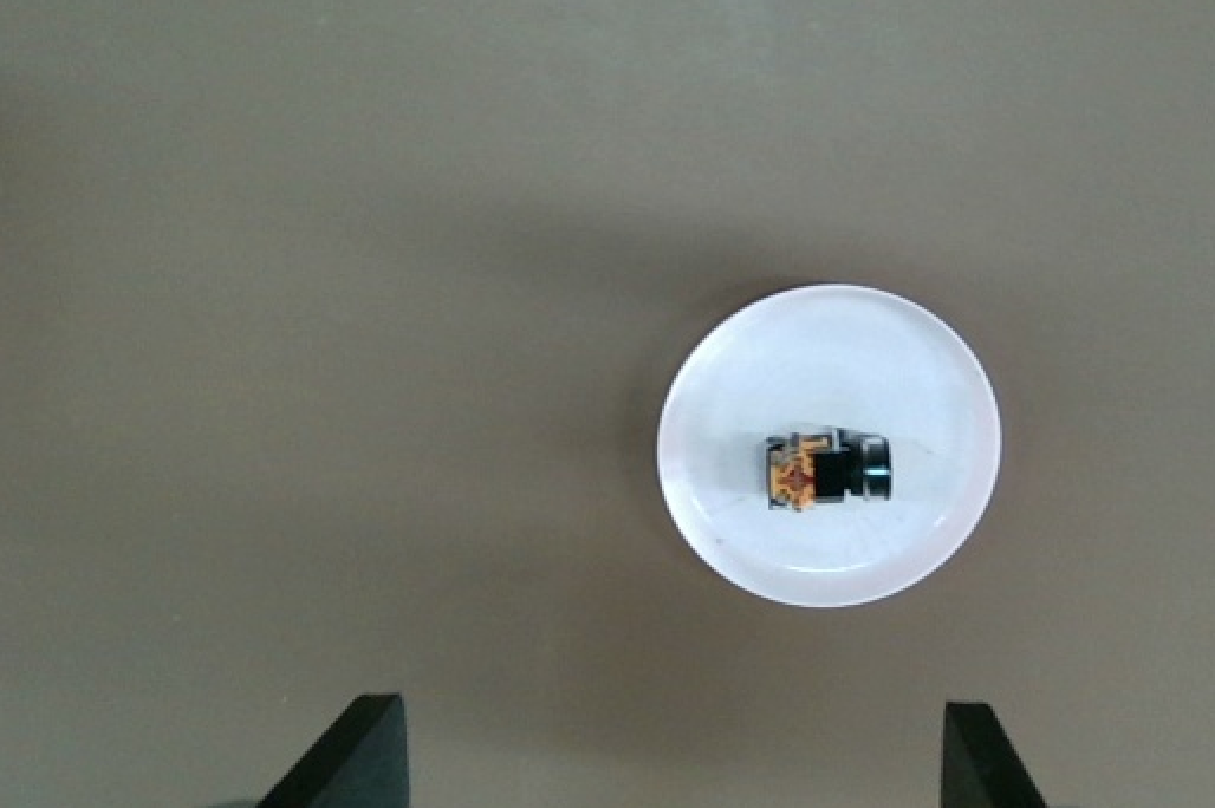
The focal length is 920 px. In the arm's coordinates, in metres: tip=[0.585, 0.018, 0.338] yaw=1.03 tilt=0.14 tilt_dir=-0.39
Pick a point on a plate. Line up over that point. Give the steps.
Plate: at (833, 558)
Spot straight below the gripper: (702, 349)
Offset right in the picture ≈ 0.073 m
Offset up in the picture ≈ -0.127 m
Picture right, in the arm's axes = (cos(yaw), sin(yaw)) = (cos(1.03), sin(1.03)) = (0.515, 0.857)
Picture up, in the arm's axes = (-sin(yaw), cos(yaw)) = (-0.857, 0.515)
Move = offset right × picture right + offset up × picture up = 0.073 × (0.515, 0.857) + (-0.127) × (-0.857, 0.515) = (0.146, -0.003) m
Goal = tip + move = (0.585, 0.018) + (0.146, -0.003) = (0.731, 0.015) m
Distance to move = √(0.146² + (-0.003)²) = 0.146 m
Lined up to begin with (within 0.02 m)? 0.146 ≥ 0.02, so no
